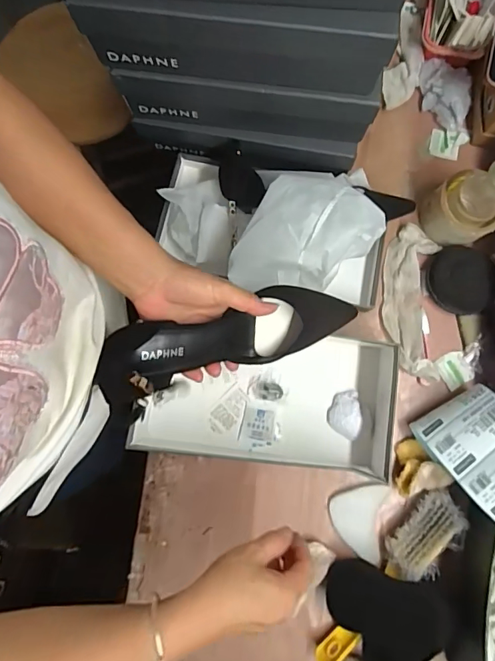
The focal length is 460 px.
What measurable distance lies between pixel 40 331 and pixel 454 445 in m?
0.460

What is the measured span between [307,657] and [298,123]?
62.7 cm

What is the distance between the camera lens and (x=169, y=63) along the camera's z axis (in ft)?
1.468

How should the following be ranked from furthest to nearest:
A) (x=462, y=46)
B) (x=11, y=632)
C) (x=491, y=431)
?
1. (x=462, y=46)
2. (x=491, y=431)
3. (x=11, y=632)

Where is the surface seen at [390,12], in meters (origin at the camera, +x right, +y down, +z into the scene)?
(0.132, -0.294, 0.373)

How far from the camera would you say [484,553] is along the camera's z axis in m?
0.596

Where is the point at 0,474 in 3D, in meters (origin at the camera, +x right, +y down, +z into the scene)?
(-0.145, 0.081, 0.297)

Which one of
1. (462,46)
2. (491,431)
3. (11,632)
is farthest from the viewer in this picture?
(462,46)

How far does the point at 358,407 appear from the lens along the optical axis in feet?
1.982

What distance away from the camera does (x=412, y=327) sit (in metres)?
0.619

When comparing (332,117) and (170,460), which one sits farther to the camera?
(170,460)

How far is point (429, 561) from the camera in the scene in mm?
566

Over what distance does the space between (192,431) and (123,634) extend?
24.7 cm

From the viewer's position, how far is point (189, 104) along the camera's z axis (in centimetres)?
50.9

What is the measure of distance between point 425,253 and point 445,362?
0.153 meters

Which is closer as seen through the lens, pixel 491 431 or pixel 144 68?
pixel 144 68

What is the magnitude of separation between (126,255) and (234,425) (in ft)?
0.988

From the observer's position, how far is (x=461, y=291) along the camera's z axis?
22.91 inches

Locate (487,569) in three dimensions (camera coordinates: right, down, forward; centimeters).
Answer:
(28.9, 27.7, 58.4)

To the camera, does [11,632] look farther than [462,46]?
No

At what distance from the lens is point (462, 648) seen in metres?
0.555

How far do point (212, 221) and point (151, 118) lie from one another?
5.98 inches

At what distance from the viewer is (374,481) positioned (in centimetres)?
60.7
